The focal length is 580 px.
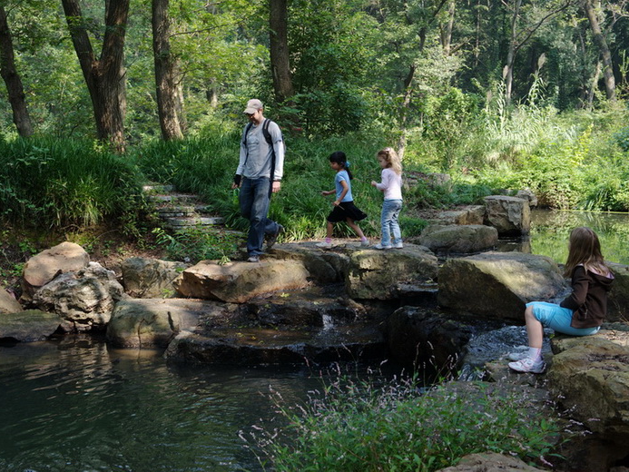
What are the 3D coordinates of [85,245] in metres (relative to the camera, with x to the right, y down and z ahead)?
(-3.84, 0.16, 9.63)

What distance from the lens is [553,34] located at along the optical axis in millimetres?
42877

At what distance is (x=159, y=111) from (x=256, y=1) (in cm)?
628

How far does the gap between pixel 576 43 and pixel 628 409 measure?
158 ft

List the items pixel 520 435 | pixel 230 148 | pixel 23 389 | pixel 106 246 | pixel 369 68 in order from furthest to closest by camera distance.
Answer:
pixel 369 68 → pixel 230 148 → pixel 106 246 → pixel 23 389 → pixel 520 435

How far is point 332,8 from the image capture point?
51.1 ft

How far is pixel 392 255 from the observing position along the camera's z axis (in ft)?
24.8

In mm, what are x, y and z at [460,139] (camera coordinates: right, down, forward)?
(4376, -2896, 17282)

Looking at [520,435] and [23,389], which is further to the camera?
[23,389]

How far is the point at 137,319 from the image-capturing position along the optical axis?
7.25 m

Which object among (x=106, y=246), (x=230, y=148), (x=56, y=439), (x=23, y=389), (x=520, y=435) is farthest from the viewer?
(x=230, y=148)

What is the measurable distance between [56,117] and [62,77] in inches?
157

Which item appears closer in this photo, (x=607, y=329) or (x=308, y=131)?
(x=607, y=329)

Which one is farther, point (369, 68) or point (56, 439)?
point (369, 68)

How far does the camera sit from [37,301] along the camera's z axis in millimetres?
7980

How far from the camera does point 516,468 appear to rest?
2714 millimetres

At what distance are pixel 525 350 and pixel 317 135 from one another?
9.93 metres

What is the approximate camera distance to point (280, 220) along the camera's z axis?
31.8ft

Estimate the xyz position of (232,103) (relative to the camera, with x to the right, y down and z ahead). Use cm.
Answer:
(-331, -534, 2327)

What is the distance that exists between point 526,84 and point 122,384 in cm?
5055

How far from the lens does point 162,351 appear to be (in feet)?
22.9

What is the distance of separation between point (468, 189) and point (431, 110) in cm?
409

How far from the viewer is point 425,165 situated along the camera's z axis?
17196 millimetres
